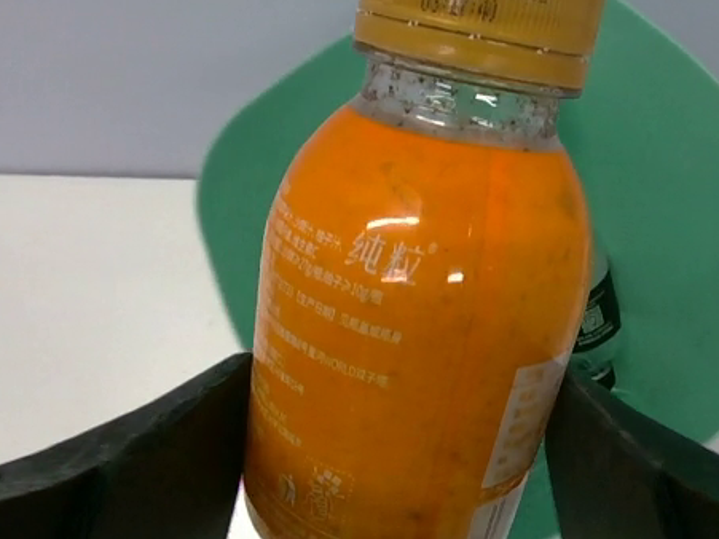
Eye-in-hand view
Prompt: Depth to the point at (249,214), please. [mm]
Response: 264

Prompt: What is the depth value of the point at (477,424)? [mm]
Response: 105

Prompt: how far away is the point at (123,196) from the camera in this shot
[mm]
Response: 570

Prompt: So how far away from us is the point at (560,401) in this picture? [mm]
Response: 122

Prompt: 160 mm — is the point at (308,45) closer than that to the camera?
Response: no

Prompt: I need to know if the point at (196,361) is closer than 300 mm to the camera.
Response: no

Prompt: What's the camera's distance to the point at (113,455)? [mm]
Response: 91

